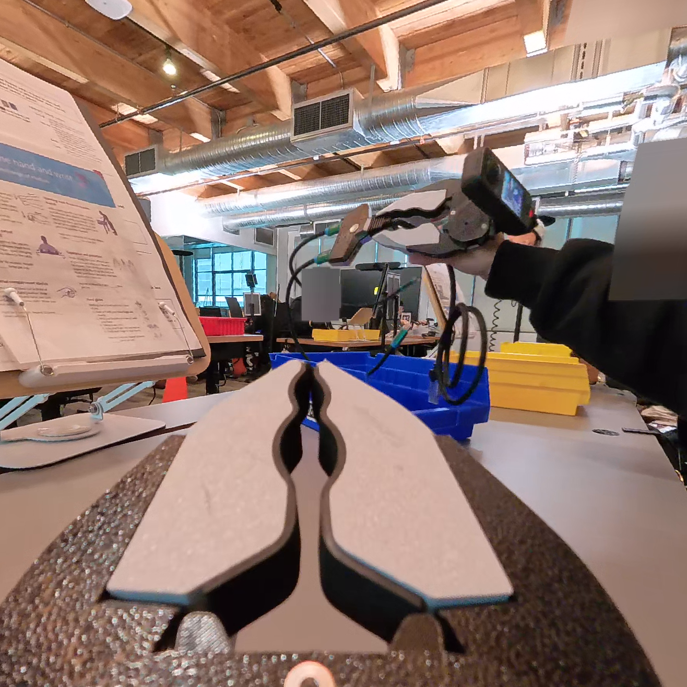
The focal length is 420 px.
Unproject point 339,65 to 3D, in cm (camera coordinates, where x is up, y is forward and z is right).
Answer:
(276.1, 477.5, -7.8)

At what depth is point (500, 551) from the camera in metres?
0.067

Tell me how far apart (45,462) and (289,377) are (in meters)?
0.440

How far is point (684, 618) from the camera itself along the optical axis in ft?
0.767

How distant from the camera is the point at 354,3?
368.7cm

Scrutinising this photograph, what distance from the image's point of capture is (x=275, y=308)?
175.23 inches

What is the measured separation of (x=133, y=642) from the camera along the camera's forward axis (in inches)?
1.95

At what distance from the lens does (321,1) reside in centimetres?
332.8

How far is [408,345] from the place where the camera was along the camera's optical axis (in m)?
4.896

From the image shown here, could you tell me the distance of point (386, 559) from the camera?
2.54 inches

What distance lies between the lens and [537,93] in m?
3.594

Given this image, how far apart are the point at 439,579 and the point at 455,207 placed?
527 millimetres

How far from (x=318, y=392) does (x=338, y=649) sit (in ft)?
0.518

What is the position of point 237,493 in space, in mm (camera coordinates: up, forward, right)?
(-29, 75, -20)

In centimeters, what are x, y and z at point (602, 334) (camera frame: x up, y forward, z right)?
(0.2, 49.2, 28.2)

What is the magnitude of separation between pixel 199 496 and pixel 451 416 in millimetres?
494
